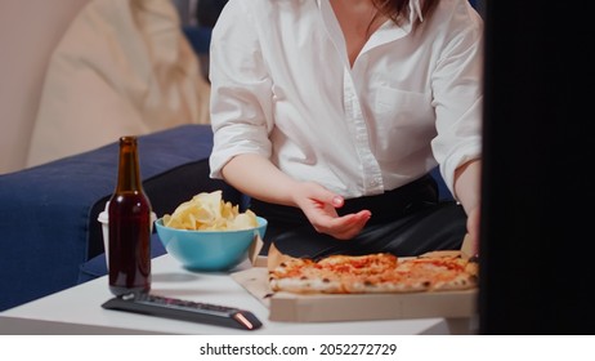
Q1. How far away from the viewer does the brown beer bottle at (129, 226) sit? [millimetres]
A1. 2245

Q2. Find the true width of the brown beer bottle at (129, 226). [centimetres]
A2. 5.7

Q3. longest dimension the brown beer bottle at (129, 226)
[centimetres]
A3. 22.4

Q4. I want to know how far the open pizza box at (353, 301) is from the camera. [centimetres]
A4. 213.8

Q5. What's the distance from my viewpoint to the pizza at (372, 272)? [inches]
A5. 87.8

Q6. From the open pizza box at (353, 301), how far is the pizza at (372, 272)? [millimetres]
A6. 102

